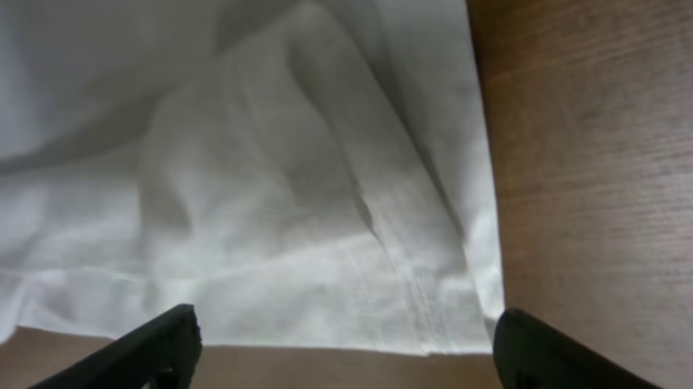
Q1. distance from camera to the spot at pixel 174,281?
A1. Roughly 16.9 cm

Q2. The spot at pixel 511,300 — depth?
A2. Roughly 12.3 cm

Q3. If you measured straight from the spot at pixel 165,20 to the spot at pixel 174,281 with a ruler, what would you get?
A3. Roughly 11.5 cm

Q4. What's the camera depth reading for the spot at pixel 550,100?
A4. Roughly 8.7 cm

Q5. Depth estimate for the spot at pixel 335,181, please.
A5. Roughly 11.5 cm

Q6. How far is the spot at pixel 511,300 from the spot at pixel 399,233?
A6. Roughly 4.5 cm

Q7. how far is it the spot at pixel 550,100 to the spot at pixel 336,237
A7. Roughly 7.6 cm

